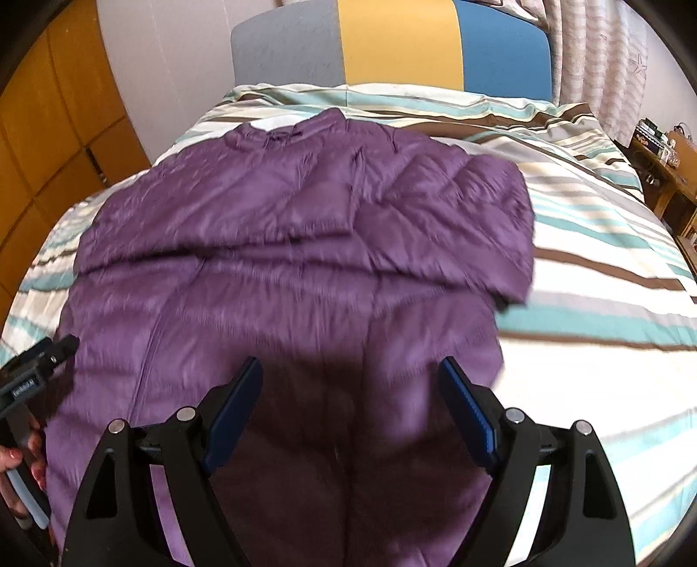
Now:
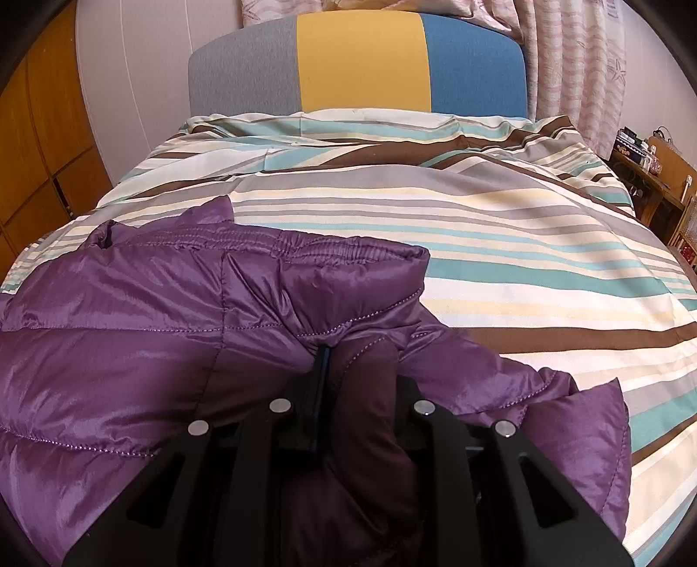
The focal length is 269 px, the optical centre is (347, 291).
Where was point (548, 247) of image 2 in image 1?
[554, 203]
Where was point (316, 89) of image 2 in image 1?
[358, 65]
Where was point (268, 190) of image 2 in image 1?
hidden
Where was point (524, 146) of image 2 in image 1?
[546, 128]
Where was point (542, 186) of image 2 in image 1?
[552, 161]
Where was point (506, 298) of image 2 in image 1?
hidden
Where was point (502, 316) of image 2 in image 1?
hidden
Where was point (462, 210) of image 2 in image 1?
hidden
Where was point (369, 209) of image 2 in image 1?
hidden
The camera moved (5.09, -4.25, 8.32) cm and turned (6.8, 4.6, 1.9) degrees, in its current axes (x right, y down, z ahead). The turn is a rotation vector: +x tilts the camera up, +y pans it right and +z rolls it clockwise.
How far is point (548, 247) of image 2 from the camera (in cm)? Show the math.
In image 1: (554, 203)
Lens distortion: too large to triangulate
Depth by eye ≈ 16.8 cm
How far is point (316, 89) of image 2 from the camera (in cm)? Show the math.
In image 1: (358, 65)
Lens distortion: too large to triangulate
Depth by eye ≈ 60.1 cm
